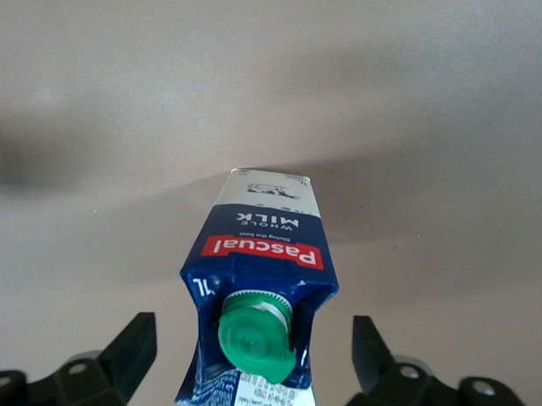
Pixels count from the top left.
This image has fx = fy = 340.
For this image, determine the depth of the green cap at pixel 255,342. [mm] 135 millimeters
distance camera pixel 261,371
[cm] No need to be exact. 14 centimeters
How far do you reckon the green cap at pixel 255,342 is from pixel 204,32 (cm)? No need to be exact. 25 centimeters
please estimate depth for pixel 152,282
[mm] 364 millimeters
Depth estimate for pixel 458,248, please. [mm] 344 millimeters
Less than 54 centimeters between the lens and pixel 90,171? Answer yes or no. Yes
